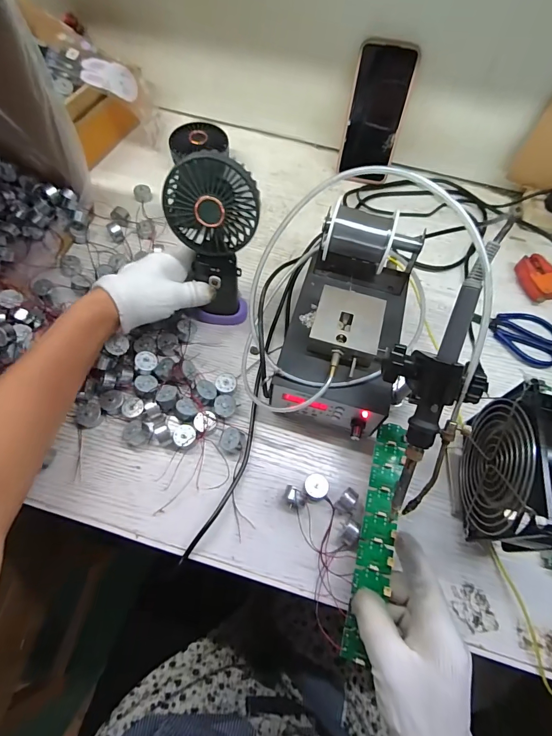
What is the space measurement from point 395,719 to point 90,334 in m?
0.377

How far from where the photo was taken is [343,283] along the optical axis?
40.3cm

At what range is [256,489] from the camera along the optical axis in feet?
1.203

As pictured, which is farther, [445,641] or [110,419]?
[110,419]

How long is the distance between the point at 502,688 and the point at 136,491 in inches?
33.77

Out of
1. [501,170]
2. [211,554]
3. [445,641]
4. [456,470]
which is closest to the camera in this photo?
[445,641]

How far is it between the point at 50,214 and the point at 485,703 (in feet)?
3.757

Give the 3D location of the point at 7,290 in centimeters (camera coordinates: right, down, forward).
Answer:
(-31.6, -9.1, 43.7)

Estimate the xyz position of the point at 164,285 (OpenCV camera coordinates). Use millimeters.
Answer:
(-111, -82, 368)

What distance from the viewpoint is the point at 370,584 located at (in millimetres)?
308

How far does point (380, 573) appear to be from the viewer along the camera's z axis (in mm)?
314

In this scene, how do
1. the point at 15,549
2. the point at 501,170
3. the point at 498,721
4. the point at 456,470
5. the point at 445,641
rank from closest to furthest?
the point at 445,641 < the point at 456,470 < the point at 15,549 < the point at 501,170 < the point at 498,721

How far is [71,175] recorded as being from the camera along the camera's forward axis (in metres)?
0.461

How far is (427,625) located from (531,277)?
446 millimetres

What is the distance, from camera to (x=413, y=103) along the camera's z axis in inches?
20.27

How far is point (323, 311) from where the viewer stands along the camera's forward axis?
1.172 ft

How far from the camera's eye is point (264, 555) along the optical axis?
0.342 m

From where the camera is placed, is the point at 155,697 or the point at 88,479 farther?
the point at 155,697

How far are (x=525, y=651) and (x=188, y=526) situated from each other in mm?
312

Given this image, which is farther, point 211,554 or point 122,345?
point 122,345

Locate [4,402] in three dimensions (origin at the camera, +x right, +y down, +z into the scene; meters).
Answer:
(-0.210, 0.027, 0.286)

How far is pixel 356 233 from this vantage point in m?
0.368

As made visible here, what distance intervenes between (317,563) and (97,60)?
0.707 meters
